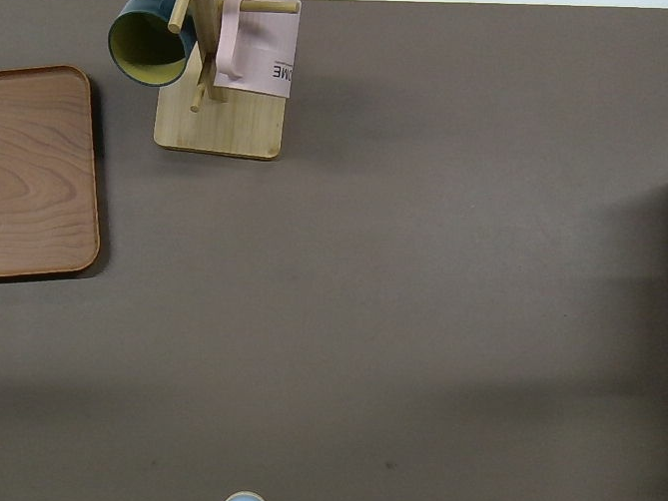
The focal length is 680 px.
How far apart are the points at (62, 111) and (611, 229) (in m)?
0.712
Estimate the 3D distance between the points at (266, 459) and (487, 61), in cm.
58.2
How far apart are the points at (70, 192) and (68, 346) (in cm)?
19.3
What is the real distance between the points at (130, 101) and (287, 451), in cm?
48.8
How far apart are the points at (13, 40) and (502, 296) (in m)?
0.704
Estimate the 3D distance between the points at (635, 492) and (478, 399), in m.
0.221
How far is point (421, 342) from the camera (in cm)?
84.9
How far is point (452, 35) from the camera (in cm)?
88.4
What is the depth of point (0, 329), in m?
0.846
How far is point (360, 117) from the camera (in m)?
0.878
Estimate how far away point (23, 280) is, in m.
0.850
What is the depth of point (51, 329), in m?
0.849
